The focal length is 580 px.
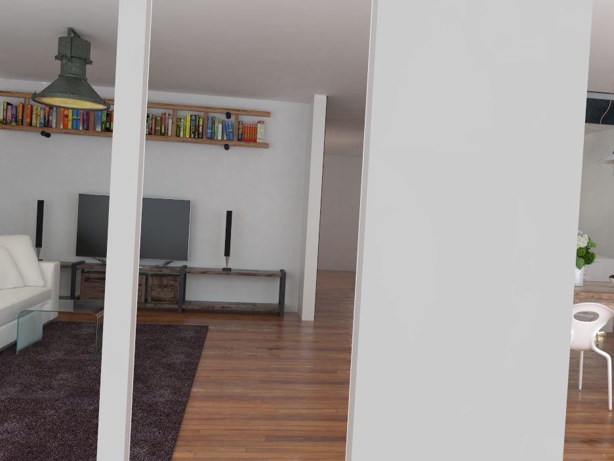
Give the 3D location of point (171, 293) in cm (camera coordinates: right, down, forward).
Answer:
(-152, 71, 657)

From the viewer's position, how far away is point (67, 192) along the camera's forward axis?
669 cm

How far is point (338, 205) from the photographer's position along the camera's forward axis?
1269 cm

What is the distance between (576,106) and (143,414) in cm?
266

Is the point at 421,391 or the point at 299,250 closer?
the point at 421,391

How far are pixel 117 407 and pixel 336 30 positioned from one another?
10.2 ft

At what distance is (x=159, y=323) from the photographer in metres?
5.89

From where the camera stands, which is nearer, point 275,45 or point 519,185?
point 519,185

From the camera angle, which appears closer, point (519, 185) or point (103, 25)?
point (519, 185)

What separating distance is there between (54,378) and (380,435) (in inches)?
103

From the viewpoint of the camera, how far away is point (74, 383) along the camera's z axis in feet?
12.3

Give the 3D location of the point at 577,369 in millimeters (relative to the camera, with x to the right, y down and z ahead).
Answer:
(2293, 1175, 4899)

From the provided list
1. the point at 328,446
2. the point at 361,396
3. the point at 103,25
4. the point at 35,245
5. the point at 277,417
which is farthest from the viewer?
the point at 35,245

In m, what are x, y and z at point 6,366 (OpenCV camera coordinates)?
(-2.06, 0.93, 4.03)

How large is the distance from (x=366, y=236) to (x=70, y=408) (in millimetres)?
2206

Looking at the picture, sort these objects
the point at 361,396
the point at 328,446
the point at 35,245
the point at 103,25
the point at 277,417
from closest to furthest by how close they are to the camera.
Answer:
the point at 361,396 → the point at 328,446 → the point at 277,417 → the point at 103,25 → the point at 35,245

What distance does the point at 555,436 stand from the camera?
83.6 inches

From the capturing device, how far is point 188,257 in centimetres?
687

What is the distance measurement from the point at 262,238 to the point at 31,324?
9.62 ft

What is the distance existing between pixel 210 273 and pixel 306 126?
2079mm

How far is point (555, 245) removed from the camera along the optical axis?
210 centimetres

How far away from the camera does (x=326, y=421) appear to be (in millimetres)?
3347

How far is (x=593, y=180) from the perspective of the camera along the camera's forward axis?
7800 mm
